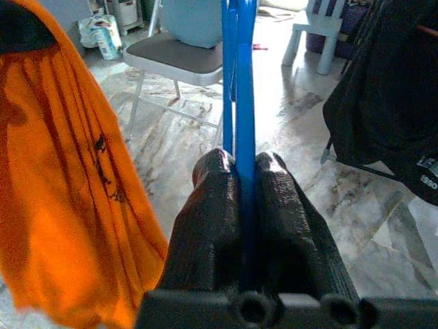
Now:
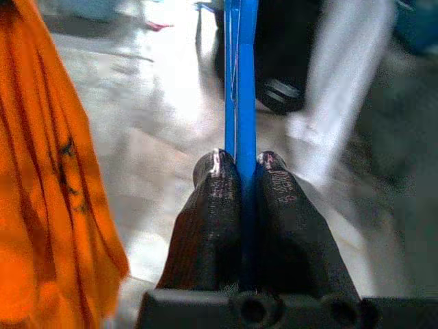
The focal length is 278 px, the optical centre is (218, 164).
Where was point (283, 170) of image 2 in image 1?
on the gripper
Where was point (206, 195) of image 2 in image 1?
on the gripper
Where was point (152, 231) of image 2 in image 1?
hidden
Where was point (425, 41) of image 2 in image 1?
out of view
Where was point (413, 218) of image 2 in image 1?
out of view
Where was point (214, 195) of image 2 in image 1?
on the gripper
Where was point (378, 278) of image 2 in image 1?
out of view
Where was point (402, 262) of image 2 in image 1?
out of view
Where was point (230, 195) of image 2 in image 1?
on the gripper
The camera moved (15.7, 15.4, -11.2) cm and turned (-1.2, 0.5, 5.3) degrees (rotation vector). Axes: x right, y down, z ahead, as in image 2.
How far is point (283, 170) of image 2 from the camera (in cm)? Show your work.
Match in image 1: it moves with the camera, so can't triangulate
Depth ≈ 8.2 cm
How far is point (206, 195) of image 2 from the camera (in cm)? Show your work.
Match in image 1: it moves with the camera, so can't triangulate
Depth ≈ 6.8 cm
